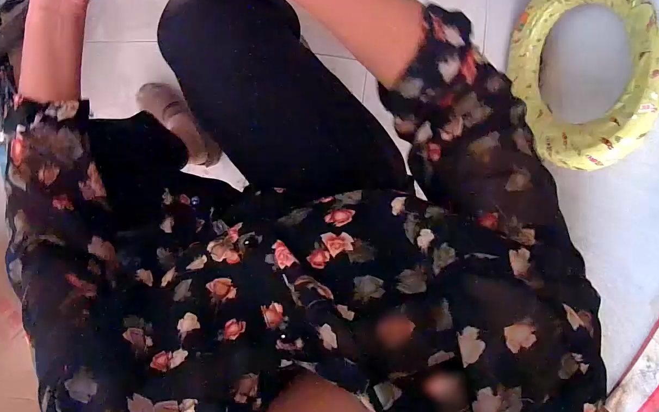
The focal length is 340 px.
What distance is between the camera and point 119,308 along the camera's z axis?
22.2 centimetres

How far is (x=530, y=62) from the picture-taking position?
2.177 ft

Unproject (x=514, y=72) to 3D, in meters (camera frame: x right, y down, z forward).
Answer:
(0.471, -0.309, 0.695)

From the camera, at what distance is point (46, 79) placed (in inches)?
7.37

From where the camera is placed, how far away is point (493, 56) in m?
0.739

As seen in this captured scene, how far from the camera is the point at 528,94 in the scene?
2.182 feet

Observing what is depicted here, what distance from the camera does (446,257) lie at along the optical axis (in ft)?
0.633

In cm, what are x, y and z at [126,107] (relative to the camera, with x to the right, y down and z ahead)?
(-53.5, -25.2, 74.2)

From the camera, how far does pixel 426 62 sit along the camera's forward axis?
0.709ft

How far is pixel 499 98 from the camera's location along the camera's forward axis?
0.764 feet

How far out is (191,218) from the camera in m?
0.401
